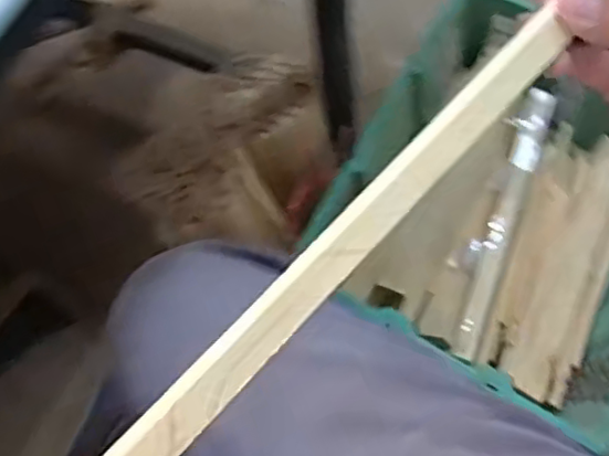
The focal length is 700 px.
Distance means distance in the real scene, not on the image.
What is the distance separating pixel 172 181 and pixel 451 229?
0.391 metres

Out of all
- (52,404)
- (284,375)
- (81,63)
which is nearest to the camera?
(284,375)

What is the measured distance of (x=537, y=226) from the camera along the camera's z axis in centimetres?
93.4

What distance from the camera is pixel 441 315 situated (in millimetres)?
879

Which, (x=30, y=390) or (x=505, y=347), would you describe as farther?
(x=505, y=347)

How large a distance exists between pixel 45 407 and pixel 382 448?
1.149 ft

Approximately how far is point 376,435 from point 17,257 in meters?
0.448

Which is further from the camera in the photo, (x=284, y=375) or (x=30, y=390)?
(x=30, y=390)

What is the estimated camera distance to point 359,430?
393 millimetres

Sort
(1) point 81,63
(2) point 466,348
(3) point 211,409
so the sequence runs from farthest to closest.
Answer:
(1) point 81,63 > (2) point 466,348 > (3) point 211,409

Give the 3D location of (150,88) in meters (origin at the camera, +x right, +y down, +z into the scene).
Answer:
(-0.240, -0.223, 1.117)

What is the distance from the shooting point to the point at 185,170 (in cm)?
75.8

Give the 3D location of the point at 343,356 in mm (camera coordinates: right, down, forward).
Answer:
(23, 70, 396)

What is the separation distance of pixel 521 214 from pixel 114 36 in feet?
2.009

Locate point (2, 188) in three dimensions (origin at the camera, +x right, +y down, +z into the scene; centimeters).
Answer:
(-28.7, -4.1, 70.1)

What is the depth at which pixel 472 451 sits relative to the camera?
393 mm

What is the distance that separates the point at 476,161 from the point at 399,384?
2.023 feet

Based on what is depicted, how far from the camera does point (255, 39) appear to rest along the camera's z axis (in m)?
1.148

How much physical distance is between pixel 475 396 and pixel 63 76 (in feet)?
3.007

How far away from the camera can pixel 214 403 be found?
0.678 feet

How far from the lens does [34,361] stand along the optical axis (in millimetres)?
669

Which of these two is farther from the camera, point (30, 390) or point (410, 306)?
point (410, 306)

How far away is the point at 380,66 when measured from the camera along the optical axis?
47.28 inches
